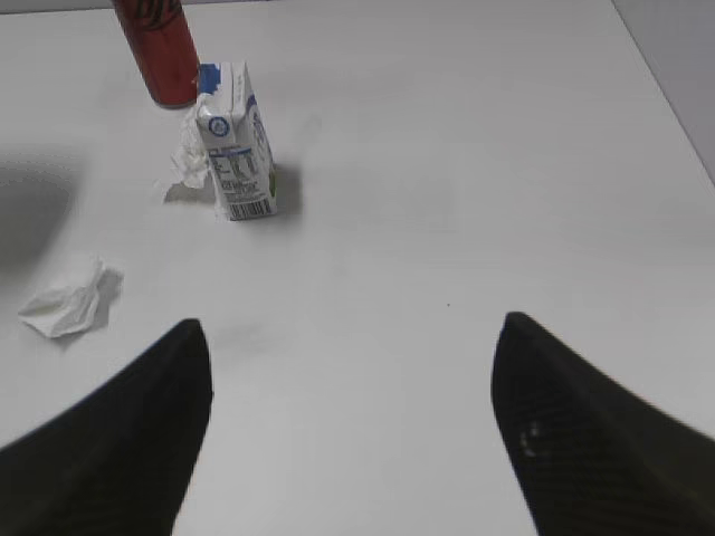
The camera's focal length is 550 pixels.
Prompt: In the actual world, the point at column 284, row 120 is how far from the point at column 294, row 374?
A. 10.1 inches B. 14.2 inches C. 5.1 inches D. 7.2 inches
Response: A

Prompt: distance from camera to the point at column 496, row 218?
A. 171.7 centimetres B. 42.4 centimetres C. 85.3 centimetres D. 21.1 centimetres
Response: B

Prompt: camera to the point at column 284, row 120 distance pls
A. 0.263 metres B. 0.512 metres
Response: B

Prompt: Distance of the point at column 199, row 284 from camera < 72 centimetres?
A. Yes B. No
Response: A

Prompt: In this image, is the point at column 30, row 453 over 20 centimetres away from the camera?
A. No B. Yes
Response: A

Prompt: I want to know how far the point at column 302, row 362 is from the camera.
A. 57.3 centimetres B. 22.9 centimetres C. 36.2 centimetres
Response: C

